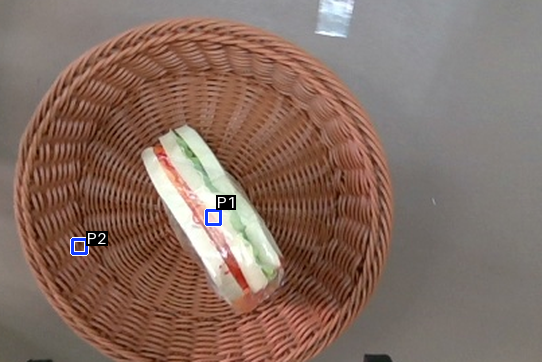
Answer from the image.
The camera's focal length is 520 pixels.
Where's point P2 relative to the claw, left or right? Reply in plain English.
To grasp point P2, the jaws have to slide left.
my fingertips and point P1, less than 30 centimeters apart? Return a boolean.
True
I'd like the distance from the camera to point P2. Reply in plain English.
From where the picture was taken, point P2 is about 45.2 centimeters away.
